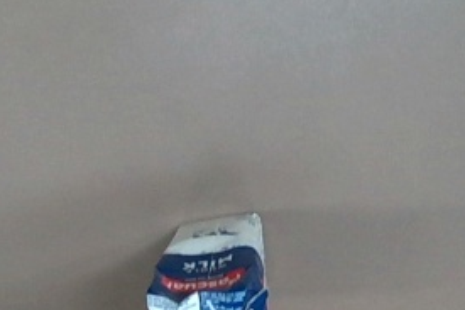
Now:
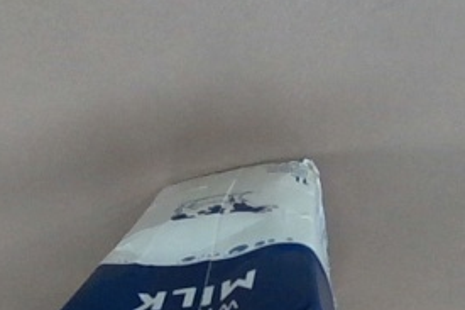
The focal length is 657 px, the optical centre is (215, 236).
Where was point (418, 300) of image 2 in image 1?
[313, 290]
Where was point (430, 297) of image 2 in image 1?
[319, 288]
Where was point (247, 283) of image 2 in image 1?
[229, 259]
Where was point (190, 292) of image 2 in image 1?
[205, 262]
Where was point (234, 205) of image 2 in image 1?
[221, 232]
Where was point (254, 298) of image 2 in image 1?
[232, 263]
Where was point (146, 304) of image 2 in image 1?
[187, 266]
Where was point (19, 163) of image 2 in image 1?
[105, 210]
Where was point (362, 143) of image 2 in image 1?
[283, 206]
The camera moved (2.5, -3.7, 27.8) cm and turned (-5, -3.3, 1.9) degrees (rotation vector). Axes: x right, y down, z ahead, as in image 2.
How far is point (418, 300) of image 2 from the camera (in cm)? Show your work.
Same point in image 1: (313, 290)
Lens distortion: small
With the camera's turn undone = (313, 290) rotated by (5, 3.3, -1.9) degrees = (353, 229)
Disparity in y = 229 - 300 = -71 px
Pixels from centre = 229 - 236 = -7 px
Depth = (focal length × move down - pixels from centre × move ahead) / disparity = (657 × (-3.7) - (-7) × 27.8) / (-71) = (-2430.9 - (-194.6)) / (-71) = -2236.3 / (-71) = 31.5 cm
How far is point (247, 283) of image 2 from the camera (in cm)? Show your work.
Same point in image 1: (229, 259)
Lens distortion: small
With the camera's turn undone = (229, 259) rotated by (5, 3.3, -1.9) degrees = (267, 200)
Disparity in y = 200 - 283 = -83 px
Pixels from centre = 200 - 236 = -36 px
Depth = (focal length × move down - pixels from centre × move ahead) / disparity = (657 × (-3.7) - (-36) × 27.8) / (-83) = (-2430.9 - (-1000.8)) / (-83) = -1430.1 / (-83) = 17.2 cm
